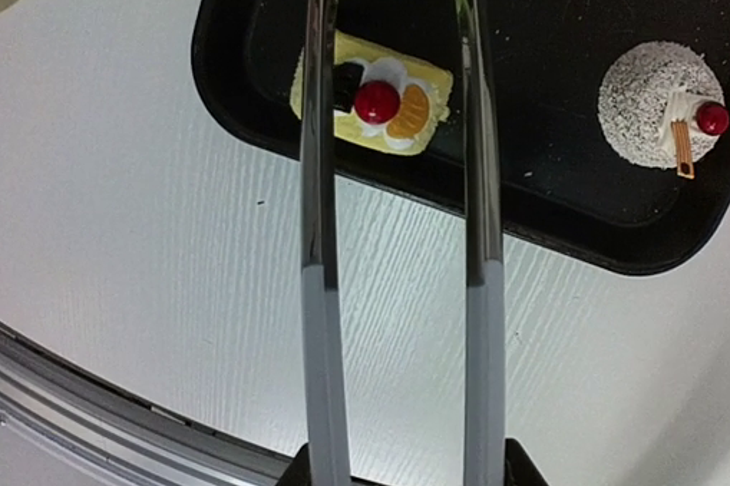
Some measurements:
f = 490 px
From the camera's view, the space between the yellow slice at (372, 95) and the cherry-topped white dome at (664, 106) lies on which side of the yellow slice at (372, 95), right or left?
(1) right
(2) left
1
Suppose the photo fades out column by column, beginning on the left. Is the cherry-topped white dome at (664, 106) gone before the middle of the picture?
(1) no
(2) yes
1
